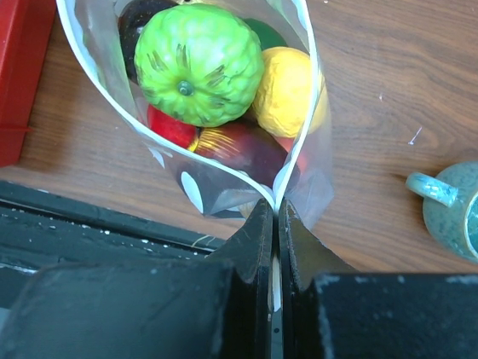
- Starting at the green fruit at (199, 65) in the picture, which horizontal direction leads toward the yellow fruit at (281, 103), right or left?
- Right
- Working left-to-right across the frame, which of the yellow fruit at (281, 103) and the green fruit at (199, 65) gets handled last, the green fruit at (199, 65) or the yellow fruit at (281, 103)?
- The yellow fruit
